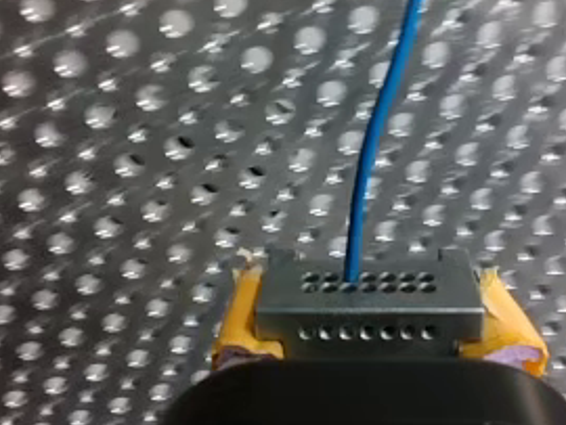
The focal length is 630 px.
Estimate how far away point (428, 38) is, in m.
0.220
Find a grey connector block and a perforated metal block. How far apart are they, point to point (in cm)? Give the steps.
Grey connector block: at (405, 315), depth: about 11.1 cm
Perforated metal block: at (145, 68), depth: about 22.0 cm
Gap across the image: about 10.6 cm
Depth gap = 22.0 - 11.1 = 10.9 cm
Total distance = sqrt(gap across the image^2 + depth gap^2) = sqrt(10.6^2 + 10.9^2) = 15.2 cm
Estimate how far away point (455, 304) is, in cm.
11.2
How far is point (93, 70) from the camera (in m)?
0.219
